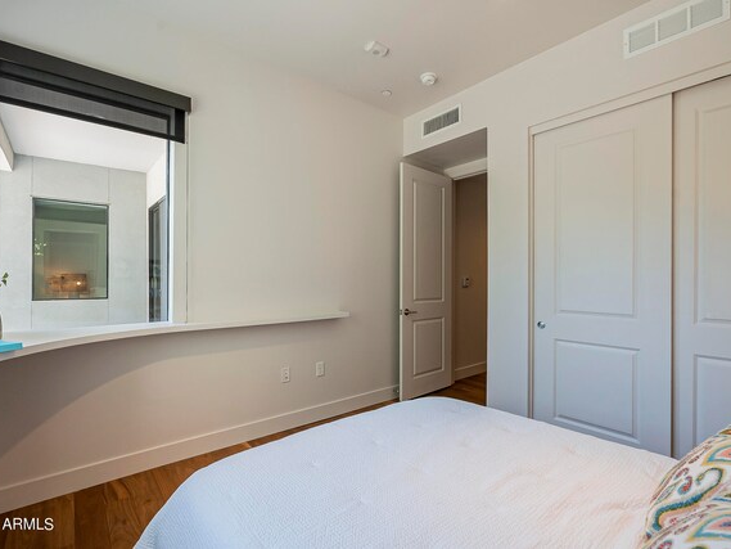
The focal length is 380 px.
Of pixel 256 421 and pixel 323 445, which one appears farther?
pixel 256 421

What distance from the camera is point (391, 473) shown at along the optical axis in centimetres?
109

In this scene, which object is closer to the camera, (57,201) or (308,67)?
(57,201)

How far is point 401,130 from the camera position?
11.9 ft

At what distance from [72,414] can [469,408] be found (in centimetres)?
209

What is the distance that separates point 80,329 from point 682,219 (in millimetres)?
3363

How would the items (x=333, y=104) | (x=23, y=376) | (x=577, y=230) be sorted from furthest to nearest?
(x=333, y=104)
(x=577, y=230)
(x=23, y=376)

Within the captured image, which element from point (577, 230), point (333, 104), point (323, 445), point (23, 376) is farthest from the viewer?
point (333, 104)

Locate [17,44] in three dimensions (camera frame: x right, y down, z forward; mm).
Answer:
(-1738, -1150, 1911)

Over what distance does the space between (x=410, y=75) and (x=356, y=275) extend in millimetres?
1644

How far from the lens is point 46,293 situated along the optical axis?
208 centimetres

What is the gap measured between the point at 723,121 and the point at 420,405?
2104 mm

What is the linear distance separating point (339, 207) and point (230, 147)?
3.18 ft

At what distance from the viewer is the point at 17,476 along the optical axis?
6.29 ft

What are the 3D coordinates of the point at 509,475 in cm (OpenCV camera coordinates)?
(42, 58, 108)

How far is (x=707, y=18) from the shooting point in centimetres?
189

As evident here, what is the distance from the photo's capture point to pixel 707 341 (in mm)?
1924

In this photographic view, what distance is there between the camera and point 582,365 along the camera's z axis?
2.38m

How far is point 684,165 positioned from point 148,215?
3.14 m

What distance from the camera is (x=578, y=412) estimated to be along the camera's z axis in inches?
94.2

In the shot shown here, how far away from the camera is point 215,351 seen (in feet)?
8.34

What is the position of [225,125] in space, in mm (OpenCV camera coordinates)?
(-947, -1012, 2565)

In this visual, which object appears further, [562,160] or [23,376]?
[562,160]
